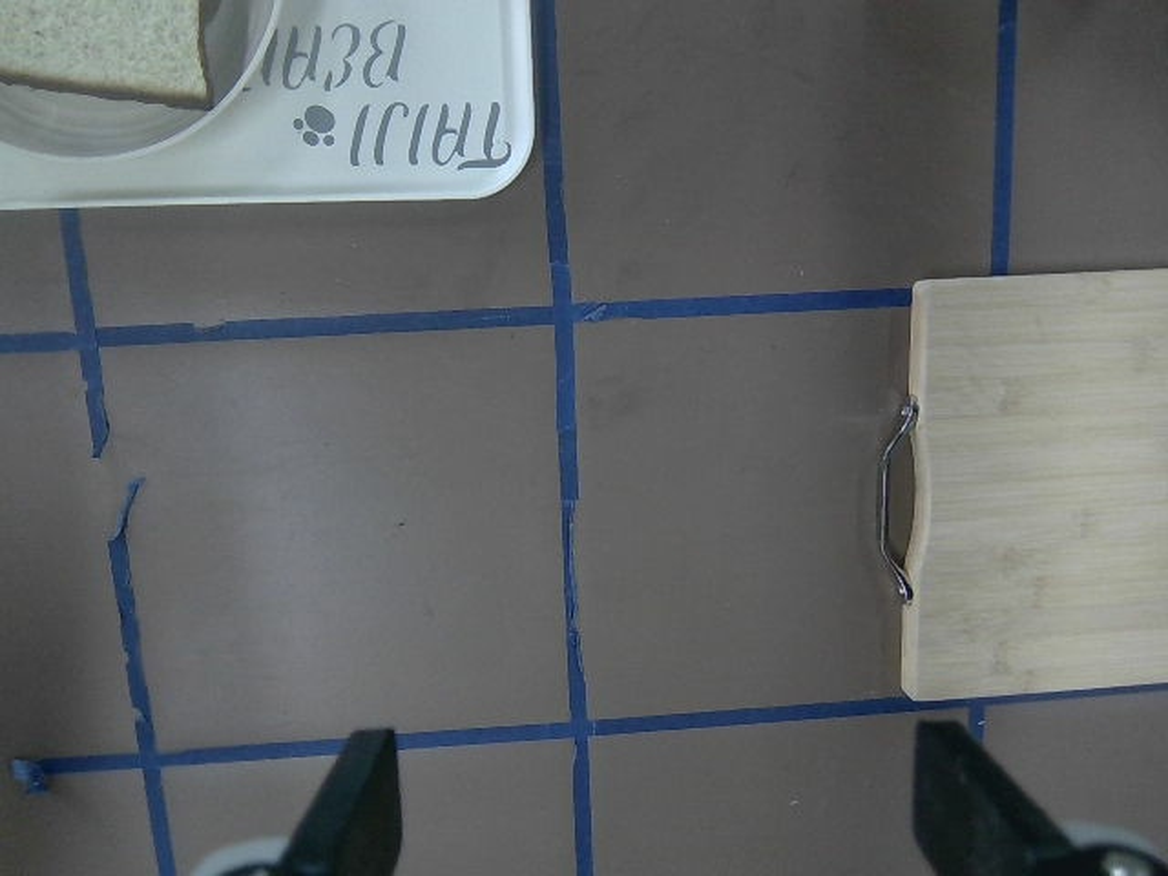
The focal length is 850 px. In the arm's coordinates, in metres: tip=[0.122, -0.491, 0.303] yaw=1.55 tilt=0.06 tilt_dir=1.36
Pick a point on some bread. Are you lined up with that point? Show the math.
Bread: pixel (132, 50)
Where the gripper would land: (576, 476)
Offset right in the image: about -0.193 m
Offset up in the image: about 0.205 m
Image right, in the arm's axes = (cos(yaw), sin(yaw)) = (cos(1.55), sin(1.55)) = (0.021, 1.000)
Image up, in the arm's axes = (-sin(yaw), cos(yaw)) = (-1.000, 0.021)
Move = offset right * image right + offset up * image up = -0.193 * (0.021, 1.000) + 0.205 * (-1.000, 0.021) = (-0.209, -0.189) m
Goal = tip + move = (0.122, -0.491) + (-0.209, -0.189) = (-0.087, -0.680) m
Distance to move = sqrt((-0.209)^2 + (-0.189)^2) = 0.282 m
Lined up (within 0.02 m)? 0.282 >= 0.02, so no
